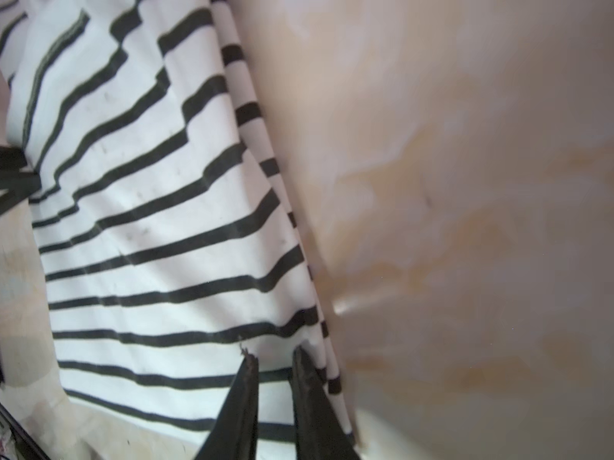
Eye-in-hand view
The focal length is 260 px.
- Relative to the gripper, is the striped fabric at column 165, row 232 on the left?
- yes
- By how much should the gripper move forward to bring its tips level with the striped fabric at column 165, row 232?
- 28 mm
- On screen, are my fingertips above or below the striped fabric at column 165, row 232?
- below
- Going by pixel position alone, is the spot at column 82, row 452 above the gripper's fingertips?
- no
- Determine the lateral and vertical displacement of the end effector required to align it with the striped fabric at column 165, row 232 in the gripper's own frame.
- 42 mm left, 37 mm up
